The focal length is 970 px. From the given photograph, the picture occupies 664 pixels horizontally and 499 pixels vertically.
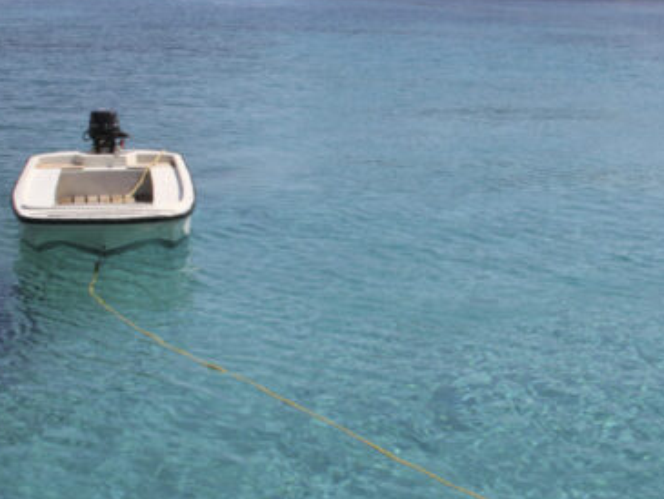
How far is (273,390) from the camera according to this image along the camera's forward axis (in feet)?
33.8

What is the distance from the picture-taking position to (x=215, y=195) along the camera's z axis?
18.3 m

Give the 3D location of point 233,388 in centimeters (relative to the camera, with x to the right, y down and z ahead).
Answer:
(-101, 145, 1037)

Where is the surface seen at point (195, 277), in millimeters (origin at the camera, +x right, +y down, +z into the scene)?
(-1863, 385, 13780)

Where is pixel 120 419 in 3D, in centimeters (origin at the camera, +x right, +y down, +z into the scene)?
(-201, 163, 969)

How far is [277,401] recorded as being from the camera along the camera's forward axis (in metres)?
10.1

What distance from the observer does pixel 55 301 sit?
12764 mm

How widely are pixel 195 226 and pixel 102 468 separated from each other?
7.65 m

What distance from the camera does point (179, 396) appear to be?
10221mm

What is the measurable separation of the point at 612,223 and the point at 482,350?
627 cm

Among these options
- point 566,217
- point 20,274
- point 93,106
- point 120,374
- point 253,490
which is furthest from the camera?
point 93,106

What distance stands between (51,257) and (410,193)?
7065 millimetres

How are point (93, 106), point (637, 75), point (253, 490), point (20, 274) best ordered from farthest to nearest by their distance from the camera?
1. point (637, 75)
2. point (93, 106)
3. point (20, 274)
4. point (253, 490)

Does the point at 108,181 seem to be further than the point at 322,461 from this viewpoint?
Yes

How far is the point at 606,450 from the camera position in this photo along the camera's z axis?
352 inches

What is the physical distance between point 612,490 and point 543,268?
19.9 feet

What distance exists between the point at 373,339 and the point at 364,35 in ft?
162

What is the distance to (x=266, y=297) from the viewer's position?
512 inches

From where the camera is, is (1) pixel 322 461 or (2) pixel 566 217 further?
(2) pixel 566 217

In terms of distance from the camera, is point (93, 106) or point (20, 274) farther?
point (93, 106)

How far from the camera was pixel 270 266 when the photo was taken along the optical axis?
14243mm

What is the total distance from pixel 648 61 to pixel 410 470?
41.5m

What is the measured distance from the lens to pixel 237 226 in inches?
638
